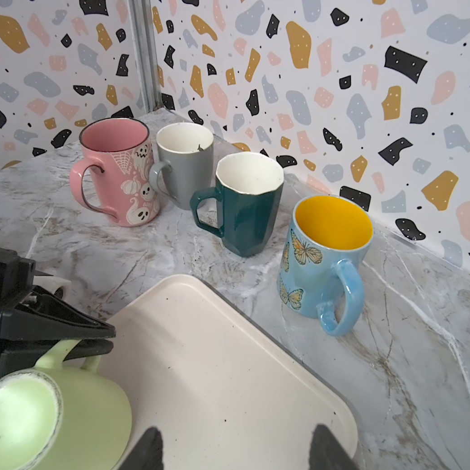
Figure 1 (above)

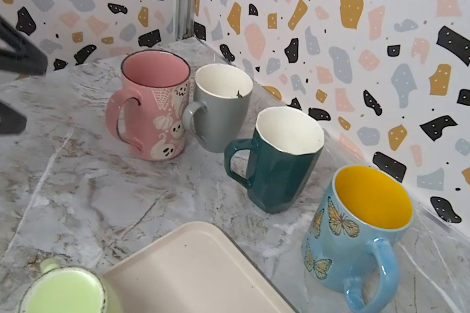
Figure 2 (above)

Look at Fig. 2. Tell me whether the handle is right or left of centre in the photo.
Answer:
Right
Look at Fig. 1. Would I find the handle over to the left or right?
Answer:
Right
